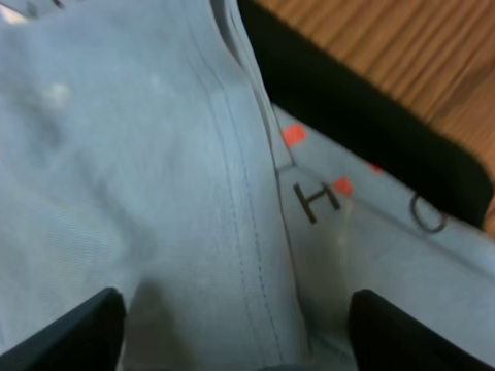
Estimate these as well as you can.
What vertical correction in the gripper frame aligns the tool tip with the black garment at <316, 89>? The gripper should go 5.0 centimetres up.
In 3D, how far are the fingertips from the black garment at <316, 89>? The black garment at <316, 89> is 8.8 centimetres away.
